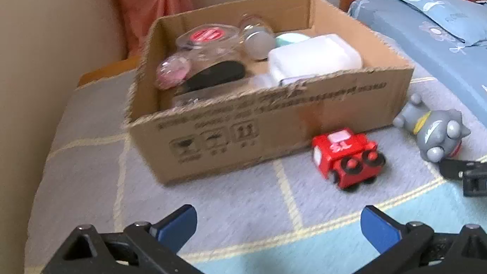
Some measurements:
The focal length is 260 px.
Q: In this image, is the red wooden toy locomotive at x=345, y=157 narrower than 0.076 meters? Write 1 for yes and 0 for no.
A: 1
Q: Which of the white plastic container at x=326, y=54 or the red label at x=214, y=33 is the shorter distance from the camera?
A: The white plastic container
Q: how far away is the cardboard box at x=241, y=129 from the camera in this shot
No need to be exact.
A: 20 centimeters
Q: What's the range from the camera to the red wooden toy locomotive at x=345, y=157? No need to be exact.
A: 21 centimeters
